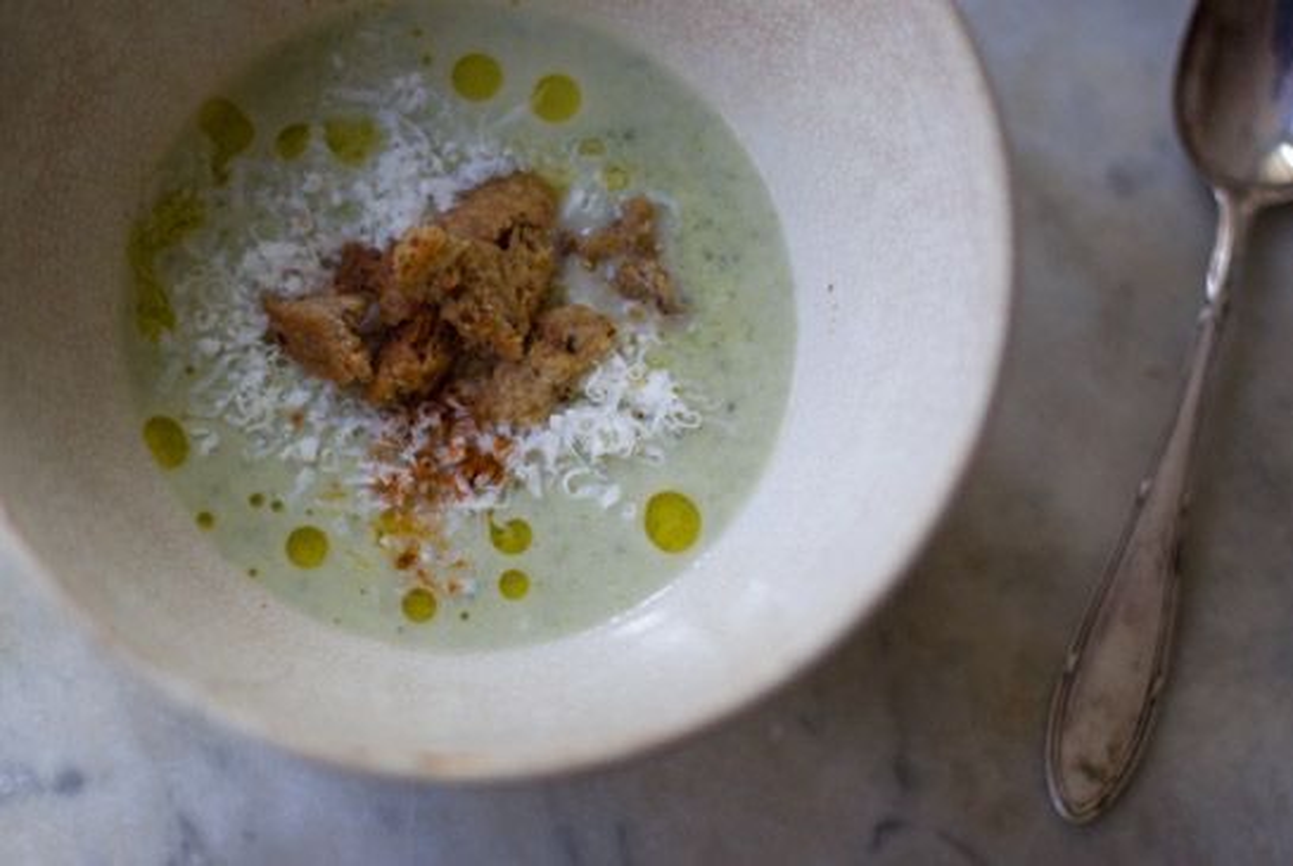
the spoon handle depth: 45.4 cm
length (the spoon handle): 12.5 cm
